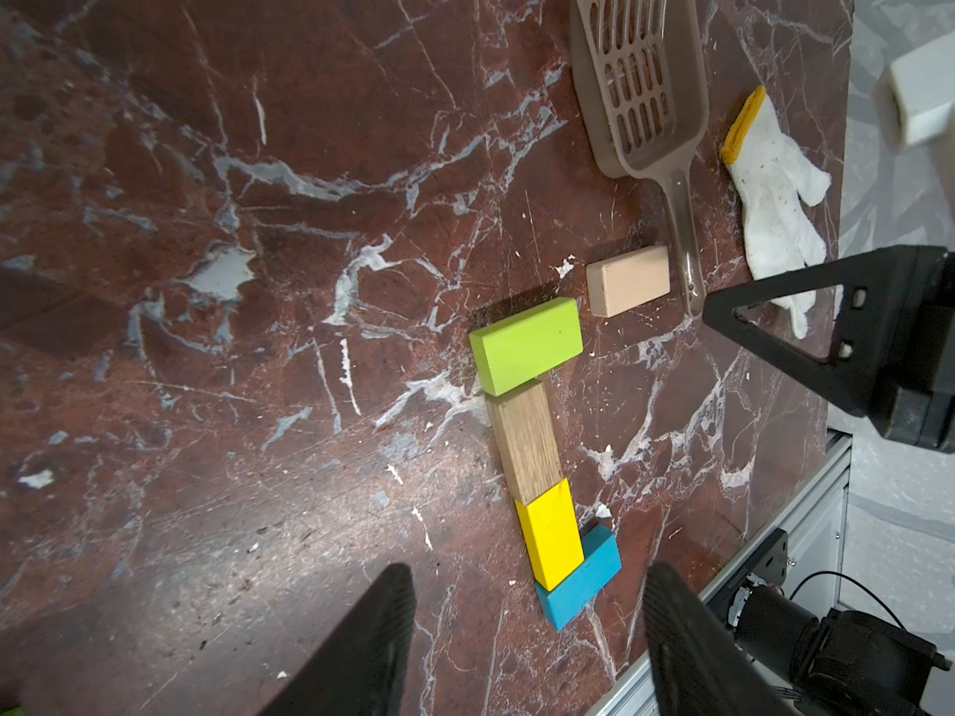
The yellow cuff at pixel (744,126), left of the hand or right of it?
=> Right
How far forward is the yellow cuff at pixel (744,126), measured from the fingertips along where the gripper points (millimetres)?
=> 273 mm
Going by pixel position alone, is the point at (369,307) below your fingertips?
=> No
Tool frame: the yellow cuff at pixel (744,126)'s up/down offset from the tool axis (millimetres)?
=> Up: 97 mm
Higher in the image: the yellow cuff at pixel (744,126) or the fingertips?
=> The yellow cuff at pixel (744,126)
